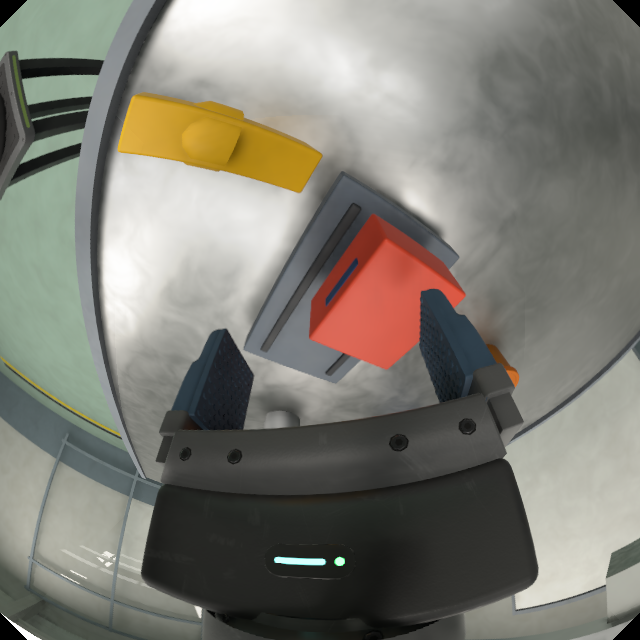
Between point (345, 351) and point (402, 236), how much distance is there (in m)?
0.092

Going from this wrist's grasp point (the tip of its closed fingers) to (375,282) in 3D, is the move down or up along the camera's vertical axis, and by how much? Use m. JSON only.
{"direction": "up", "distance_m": 0.032}

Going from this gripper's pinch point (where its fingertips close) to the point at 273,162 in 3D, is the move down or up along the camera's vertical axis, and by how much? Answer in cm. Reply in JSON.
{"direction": "up", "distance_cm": 9.2}

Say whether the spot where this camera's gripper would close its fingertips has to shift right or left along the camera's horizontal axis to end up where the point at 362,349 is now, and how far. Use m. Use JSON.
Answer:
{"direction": "right", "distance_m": 0.028}

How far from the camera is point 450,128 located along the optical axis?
0.546 feet

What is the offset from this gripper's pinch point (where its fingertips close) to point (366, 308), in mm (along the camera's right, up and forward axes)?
(26, 17, 35)

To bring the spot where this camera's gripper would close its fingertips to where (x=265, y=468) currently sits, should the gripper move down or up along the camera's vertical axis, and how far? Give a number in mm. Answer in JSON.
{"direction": "down", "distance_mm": 28}

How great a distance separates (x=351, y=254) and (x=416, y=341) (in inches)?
3.15

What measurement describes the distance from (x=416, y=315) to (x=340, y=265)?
0.064 metres

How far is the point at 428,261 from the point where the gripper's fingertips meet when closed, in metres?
0.084

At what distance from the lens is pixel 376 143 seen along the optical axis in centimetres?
18.4

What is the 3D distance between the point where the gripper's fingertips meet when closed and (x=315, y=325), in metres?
0.052

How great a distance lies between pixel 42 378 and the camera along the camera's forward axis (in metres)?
2.393

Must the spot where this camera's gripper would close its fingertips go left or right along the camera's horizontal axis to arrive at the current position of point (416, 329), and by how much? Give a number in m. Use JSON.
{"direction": "right", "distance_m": 0.065}

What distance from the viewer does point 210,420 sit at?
9.4 centimetres

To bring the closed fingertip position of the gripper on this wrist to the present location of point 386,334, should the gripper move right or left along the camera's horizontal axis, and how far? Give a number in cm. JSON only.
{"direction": "right", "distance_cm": 4.4}

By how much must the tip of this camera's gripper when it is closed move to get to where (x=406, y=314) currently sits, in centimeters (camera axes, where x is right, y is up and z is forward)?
(5.4, 1.3, 3.8)

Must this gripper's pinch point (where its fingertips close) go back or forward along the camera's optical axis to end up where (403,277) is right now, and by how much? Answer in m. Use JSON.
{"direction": "forward", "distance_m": 0.019}

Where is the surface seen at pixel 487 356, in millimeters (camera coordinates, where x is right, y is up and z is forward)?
(56, -12, 75)

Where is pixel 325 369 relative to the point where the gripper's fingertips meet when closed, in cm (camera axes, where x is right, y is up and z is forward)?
(0.3, -5.1, 18.7)
